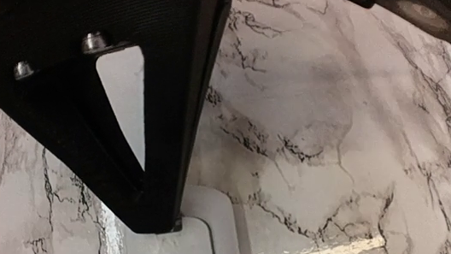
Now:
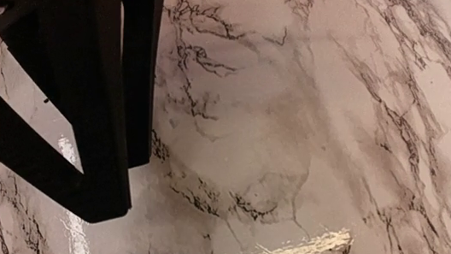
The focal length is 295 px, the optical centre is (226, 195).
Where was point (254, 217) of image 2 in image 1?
[301, 159]
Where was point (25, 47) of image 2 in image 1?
moved
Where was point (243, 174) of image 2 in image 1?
[290, 120]
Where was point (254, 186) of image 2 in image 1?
[302, 132]
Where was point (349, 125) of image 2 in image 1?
[388, 85]
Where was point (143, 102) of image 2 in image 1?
moved
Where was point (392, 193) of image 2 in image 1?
[431, 150]
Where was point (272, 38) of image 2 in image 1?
[314, 7]
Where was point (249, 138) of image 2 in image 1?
[296, 90]
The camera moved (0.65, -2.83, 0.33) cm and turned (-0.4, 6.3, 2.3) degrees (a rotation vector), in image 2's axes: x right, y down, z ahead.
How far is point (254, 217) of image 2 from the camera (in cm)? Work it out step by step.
Match in image 1: (301, 159)
Lens distortion: small
Without the rotation = (301, 159) rotated by (0.4, -6.3, -2.3) degrees = (266, 155)
Shift in y = 155 − 217 = -62 px
Pixels from centre = 155 − 195 = -40 px
Depth = (focal length × move down − pixels from centre × move ahead) / shift = (295 × (-2.83) − (-40) × 0.33) / (-62) = (-834.85 − (-13.2)) / (-62) = -821.65 / (-62) = 13.3 cm
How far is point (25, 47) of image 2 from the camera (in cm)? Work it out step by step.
Match in image 1: it moved, so can't triangulate
Depth ≈ 7.9 cm
